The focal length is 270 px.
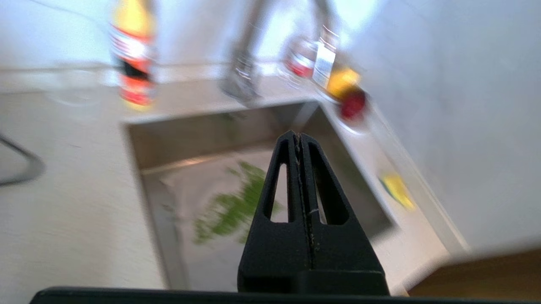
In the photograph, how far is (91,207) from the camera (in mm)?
455

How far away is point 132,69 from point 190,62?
6.70 inches

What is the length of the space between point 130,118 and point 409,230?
68.1 centimetres

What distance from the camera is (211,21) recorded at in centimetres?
53.1

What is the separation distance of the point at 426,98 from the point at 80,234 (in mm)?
782

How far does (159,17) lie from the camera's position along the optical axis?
0.480 m

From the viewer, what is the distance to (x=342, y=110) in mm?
766

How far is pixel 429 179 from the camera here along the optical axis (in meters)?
0.712

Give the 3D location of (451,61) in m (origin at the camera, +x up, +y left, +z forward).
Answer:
(0.204, -0.404, 0.611)

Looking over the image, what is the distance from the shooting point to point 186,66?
23.87 inches

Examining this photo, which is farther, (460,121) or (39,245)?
(460,121)

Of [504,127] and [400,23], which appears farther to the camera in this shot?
[400,23]

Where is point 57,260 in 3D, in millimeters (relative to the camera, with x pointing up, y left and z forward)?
(-163, 323, 404)

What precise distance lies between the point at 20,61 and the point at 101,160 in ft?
0.657

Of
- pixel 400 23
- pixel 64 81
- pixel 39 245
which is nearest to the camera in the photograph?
pixel 39 245

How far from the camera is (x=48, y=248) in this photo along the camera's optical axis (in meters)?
0.407

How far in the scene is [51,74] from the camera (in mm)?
489
